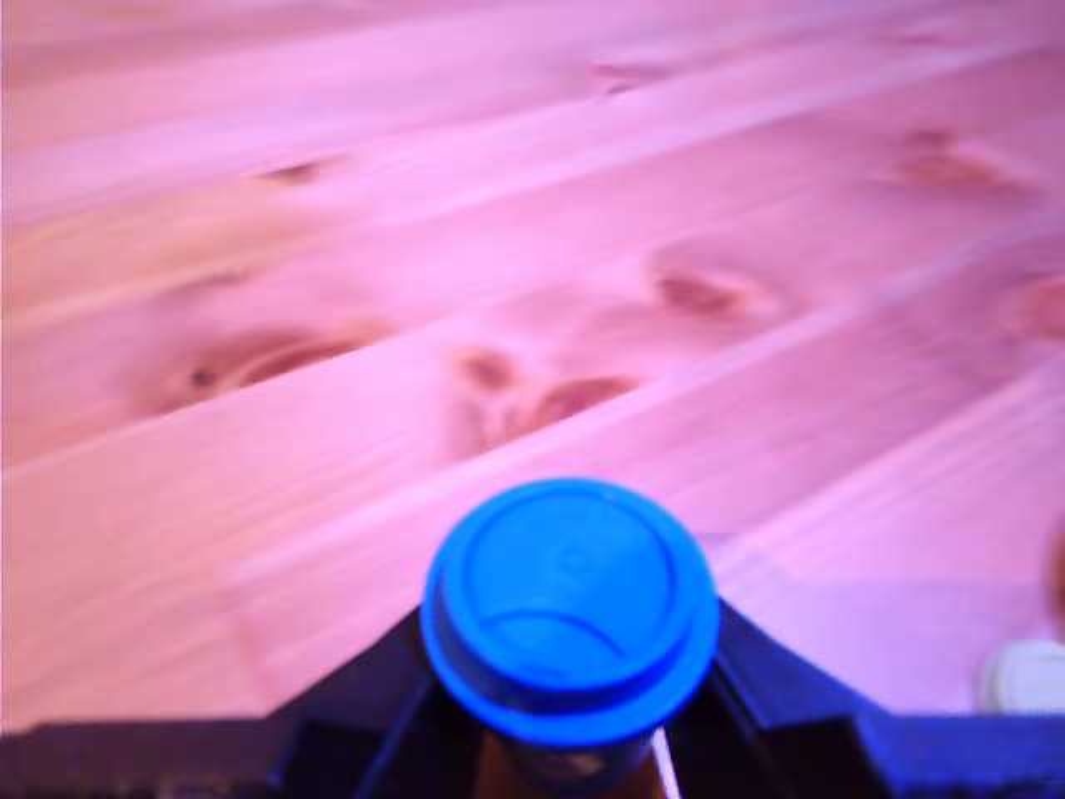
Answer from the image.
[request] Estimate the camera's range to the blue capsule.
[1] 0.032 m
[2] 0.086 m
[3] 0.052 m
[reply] 2
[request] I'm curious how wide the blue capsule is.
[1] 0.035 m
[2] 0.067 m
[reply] 1
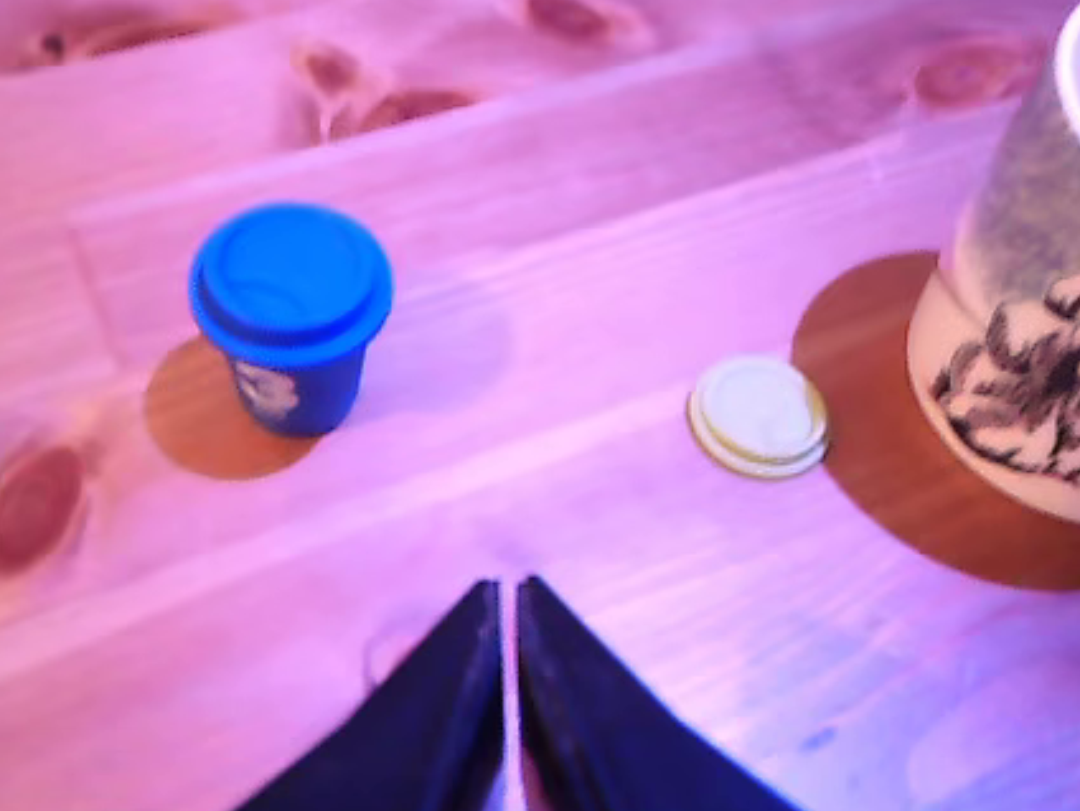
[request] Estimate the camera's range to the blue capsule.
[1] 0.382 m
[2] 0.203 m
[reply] 2
